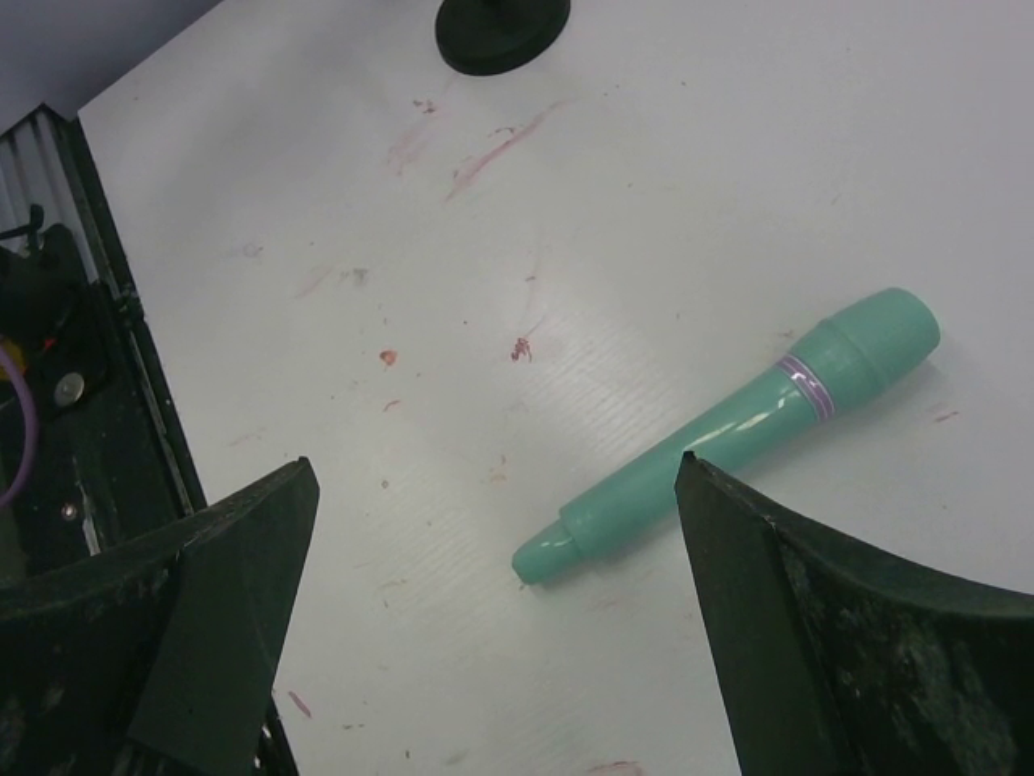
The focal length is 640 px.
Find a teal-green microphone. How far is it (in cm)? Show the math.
Position in the image: (743, 424)
Opposite edges: (510, 562), (930, 310)
Apparent span = √((930 − 510)² + (562 − 310)²) = 490 px
Physical span ≈ 23.6 cm
Distance from the camera = focal length × physical span ÷ apparent span = 640 × 23.6 ÷ 490 = 30.8 cm
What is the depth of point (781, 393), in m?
0.303
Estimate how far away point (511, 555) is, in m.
0.352
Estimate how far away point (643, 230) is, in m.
0.398
